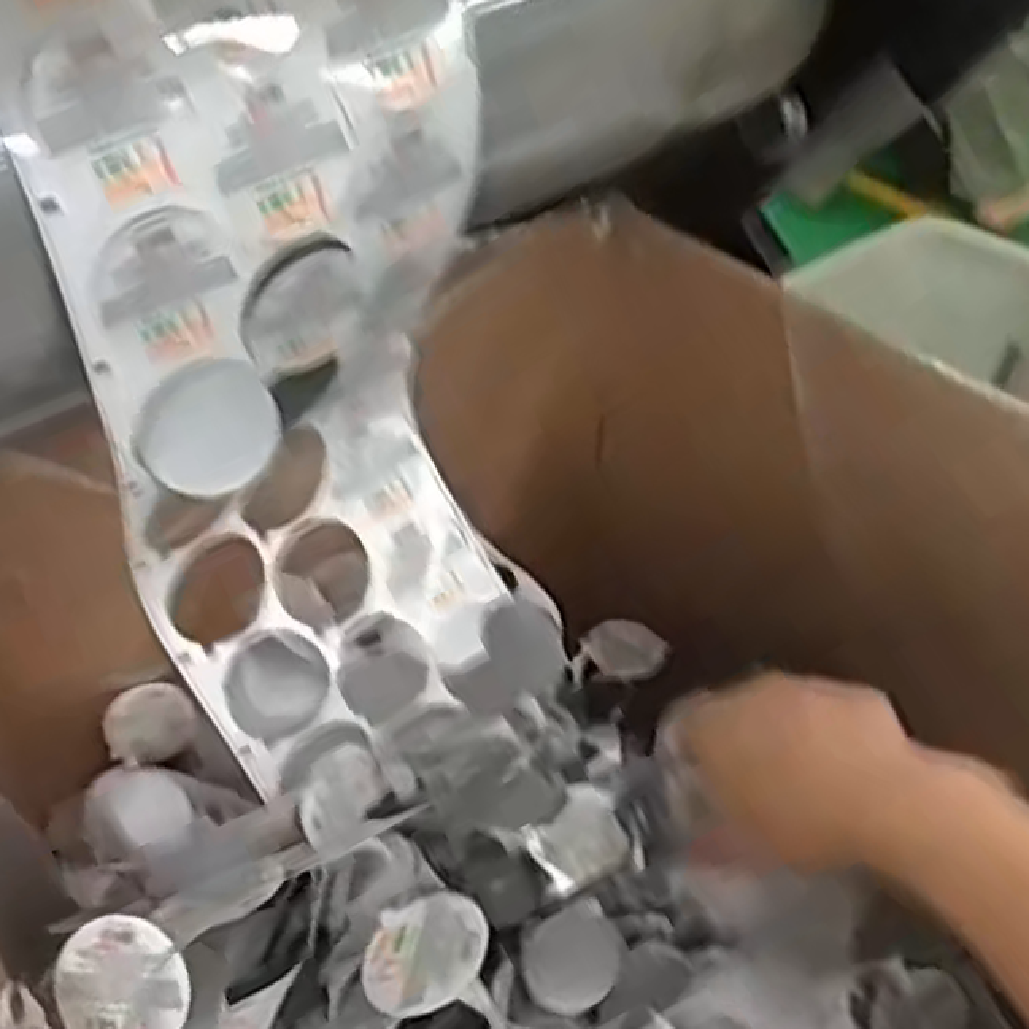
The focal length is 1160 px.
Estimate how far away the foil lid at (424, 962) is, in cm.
45.7
